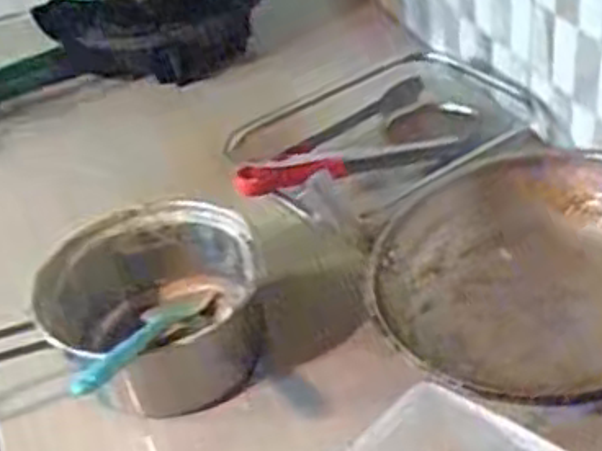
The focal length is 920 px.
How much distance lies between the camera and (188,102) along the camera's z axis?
1.073 meters

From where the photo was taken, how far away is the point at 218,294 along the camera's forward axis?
83.5 centimetres

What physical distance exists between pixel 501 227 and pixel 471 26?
27.3cm

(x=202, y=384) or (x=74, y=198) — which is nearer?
(x=202, y=384)

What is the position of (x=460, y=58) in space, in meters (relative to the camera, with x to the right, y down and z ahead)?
(0.172, -0.181, 0.981)

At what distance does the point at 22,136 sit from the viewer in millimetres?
1130

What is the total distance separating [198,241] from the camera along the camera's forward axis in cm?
82.6

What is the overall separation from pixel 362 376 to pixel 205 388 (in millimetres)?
127

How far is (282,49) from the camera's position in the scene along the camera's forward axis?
1202mm

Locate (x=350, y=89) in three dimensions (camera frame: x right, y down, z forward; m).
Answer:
(0.055, -0.147, 0.994)

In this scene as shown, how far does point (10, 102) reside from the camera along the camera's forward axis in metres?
1.128

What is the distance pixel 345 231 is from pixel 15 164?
19.13 inches

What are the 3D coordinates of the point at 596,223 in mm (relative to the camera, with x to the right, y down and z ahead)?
(255, -2, 769)

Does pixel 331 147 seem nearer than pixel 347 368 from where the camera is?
No

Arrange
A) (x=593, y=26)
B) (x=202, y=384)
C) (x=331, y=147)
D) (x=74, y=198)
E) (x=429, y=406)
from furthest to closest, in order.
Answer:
(x=74, y=198), (x=331, y=147), (x=593, y=26), (x=202, y=384), (x=429, y=406)

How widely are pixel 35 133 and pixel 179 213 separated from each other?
1.253 ft

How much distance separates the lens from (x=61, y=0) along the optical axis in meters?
1.153

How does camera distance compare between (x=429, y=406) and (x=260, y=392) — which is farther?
(x=260, y=392)

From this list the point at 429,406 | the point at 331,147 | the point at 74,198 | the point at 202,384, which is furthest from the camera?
the point at 74,198

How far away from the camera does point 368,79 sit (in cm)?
98.5

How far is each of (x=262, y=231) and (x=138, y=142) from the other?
0.295m

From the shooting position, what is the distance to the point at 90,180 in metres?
1.136

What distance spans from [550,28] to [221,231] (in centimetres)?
35.2
